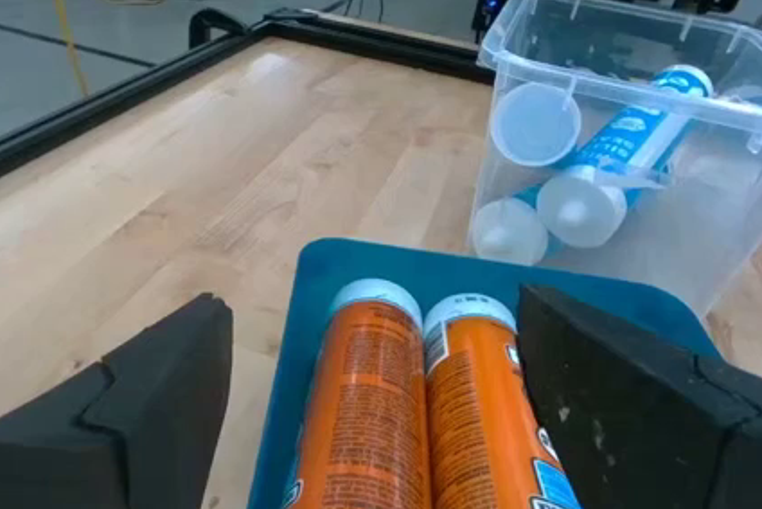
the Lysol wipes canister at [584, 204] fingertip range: 26.3 centimetres
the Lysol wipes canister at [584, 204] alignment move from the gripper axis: 14.2 centimetres right and 5.9 centimetres down
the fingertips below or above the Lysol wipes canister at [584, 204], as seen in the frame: below
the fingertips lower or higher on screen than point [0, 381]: higher
